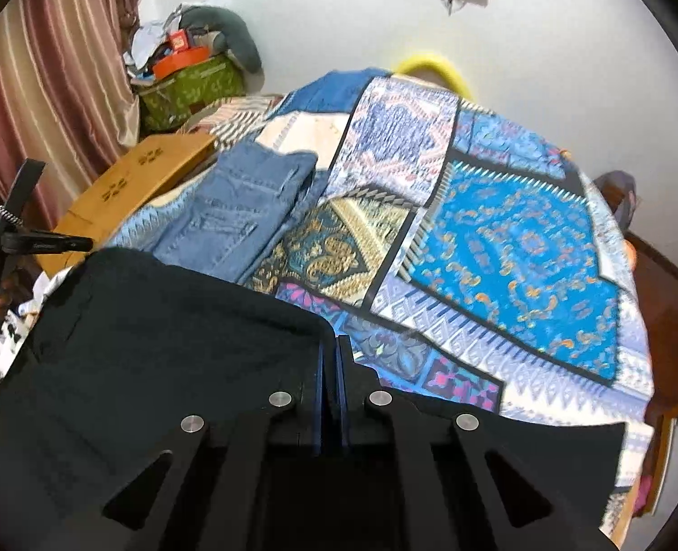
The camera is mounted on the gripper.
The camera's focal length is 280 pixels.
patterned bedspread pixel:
(513, 229)
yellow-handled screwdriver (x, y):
not in frame
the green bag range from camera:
37.7 inches
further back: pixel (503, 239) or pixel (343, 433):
pixel (503, 239)
